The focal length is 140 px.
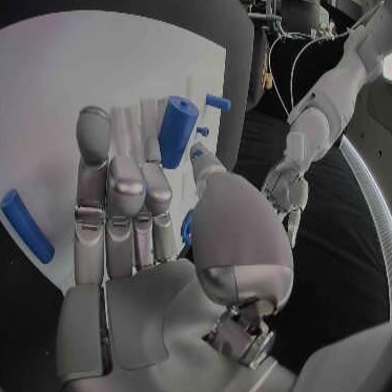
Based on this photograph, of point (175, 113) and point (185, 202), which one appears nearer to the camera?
point (175, 113)

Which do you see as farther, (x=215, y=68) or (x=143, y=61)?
(x=215, y=68)

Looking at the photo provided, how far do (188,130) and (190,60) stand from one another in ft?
0.331

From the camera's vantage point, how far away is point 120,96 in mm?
98

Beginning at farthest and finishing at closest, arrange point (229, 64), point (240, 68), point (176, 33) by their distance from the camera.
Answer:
1. point (240, 68)
2. point (229, 64)
3. point (176, 33)

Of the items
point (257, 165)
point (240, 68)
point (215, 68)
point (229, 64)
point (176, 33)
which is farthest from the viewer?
point (257, 165)

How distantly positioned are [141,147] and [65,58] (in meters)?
0.101

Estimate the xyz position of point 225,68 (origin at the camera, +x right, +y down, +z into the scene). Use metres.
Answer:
(0.077, -0.235, 0.275)

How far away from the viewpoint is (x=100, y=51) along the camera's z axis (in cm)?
6.7

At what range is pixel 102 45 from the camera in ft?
0.215

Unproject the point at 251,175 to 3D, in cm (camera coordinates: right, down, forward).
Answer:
(57.8, -16.5, 140.9)

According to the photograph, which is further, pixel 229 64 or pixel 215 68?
pixel 229 64

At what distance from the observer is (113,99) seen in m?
0.095

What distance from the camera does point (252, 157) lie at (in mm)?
1604

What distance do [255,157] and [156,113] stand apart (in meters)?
1.674

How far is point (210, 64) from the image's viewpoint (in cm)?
20.9

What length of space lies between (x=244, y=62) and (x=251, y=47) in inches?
5.47

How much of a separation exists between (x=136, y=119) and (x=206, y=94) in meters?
0.154

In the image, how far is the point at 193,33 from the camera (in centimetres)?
14.6

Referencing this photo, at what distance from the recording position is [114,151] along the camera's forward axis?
0.115 m

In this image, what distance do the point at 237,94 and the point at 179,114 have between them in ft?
1.290

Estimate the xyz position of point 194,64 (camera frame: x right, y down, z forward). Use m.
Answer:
(0.003, -0.153, 0.172)

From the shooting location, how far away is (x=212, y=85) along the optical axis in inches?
9.43
